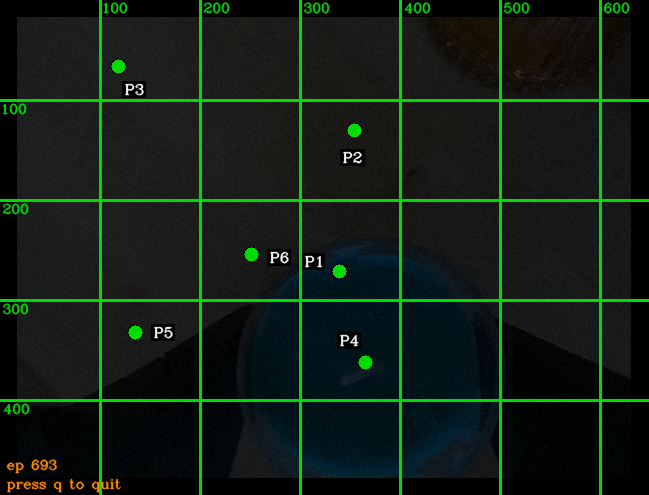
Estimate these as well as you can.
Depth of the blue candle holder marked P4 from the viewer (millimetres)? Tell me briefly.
The blue candle holder marked P4 sits about 83 millimetres away.
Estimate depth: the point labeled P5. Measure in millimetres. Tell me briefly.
It's about 120 millimetres away.
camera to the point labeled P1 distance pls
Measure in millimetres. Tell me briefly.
85 millimetres.
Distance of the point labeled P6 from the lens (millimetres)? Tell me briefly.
I'd say 123 millimetres.
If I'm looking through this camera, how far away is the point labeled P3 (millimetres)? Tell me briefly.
127 millimetres or so.
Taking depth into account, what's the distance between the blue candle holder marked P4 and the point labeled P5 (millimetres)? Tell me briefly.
My estimate is 73 millimetres.
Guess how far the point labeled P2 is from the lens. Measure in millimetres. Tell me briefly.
About 127 millimetres.
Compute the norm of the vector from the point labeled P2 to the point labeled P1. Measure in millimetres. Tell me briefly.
Estimated: 58 millimetres.
